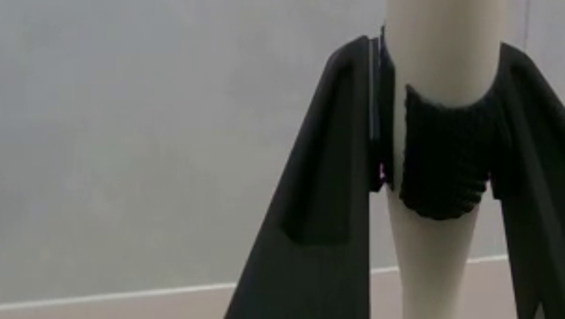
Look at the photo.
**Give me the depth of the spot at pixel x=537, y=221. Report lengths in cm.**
Depth: 7.7 centimetres.

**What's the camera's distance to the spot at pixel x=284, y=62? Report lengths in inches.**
Roughly 24.0 inches from the viewpoint.

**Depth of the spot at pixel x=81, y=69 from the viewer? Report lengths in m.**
Around 0.612 metres.

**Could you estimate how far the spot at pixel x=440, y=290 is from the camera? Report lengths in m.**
Roughly 0.119 metres.

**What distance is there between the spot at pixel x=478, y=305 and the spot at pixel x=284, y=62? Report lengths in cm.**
I get 31.9 centimetres.

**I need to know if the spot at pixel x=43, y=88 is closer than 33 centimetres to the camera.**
No

